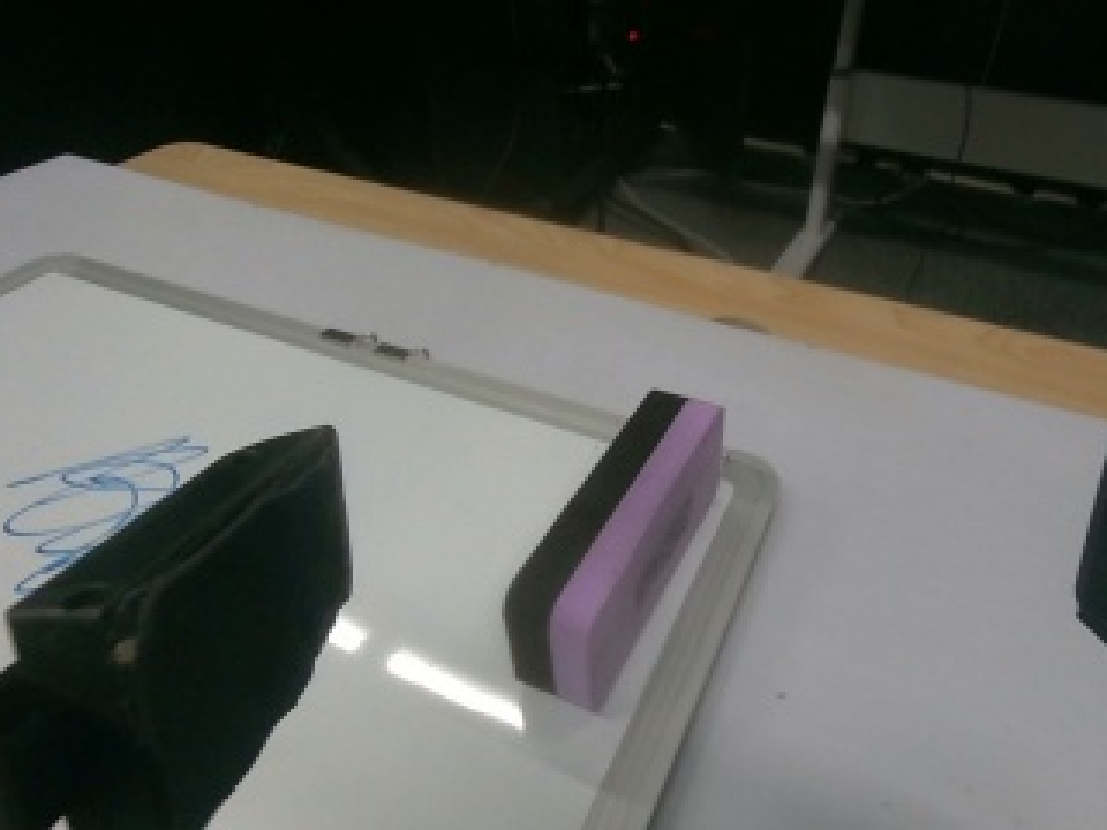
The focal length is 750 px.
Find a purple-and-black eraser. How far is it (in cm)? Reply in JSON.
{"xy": [589, 582], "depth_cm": 21.3}
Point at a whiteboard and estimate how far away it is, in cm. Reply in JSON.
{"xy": [95, 378], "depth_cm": 36.0}
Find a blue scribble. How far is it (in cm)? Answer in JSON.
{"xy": [108, 489], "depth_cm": 30.6}
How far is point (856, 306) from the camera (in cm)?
46.9
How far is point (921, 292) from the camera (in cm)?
159.7
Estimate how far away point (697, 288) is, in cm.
47.6
